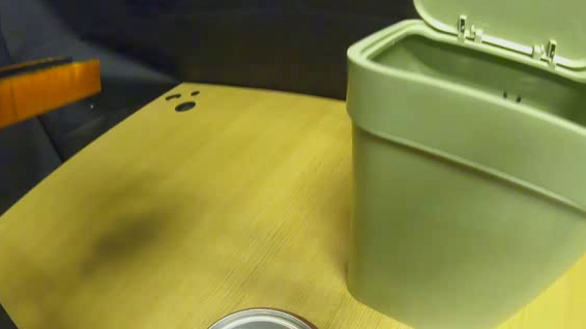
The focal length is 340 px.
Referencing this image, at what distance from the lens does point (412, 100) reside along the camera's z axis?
6.29 inches

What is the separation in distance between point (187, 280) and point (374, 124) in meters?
0.309

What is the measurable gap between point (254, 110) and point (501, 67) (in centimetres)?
54.2

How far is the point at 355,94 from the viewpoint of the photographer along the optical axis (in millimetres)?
187

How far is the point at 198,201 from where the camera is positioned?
1.608ft

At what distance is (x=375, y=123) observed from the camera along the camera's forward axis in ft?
0.602

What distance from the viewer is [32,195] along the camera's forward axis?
1.841 feet

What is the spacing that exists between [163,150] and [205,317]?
0.412 m

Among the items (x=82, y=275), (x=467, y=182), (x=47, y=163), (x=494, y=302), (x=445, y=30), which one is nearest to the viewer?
(x=467, y=182)

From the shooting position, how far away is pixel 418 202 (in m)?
0.198

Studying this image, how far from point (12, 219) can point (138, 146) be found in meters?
0.327

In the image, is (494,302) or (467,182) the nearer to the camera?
(467,182)

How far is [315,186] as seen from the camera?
1.628 feet

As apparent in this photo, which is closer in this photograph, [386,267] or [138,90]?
[386,267]

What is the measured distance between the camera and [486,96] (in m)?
0.133

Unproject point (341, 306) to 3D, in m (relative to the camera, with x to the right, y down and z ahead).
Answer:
(0.054, 0.168, 0.324)

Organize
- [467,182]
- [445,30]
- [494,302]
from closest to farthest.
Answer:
[467,182]
[494,302]
[445,30]

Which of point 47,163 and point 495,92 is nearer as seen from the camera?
point 495,92

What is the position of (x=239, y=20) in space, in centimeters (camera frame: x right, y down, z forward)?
(-9.7, -33.6, 61.5)

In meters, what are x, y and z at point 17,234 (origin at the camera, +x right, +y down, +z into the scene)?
(-0.513, 0.124, 0.457)

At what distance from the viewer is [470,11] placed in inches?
10.00

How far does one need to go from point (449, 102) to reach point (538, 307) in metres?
0.334

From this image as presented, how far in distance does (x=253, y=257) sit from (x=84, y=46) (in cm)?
88.6
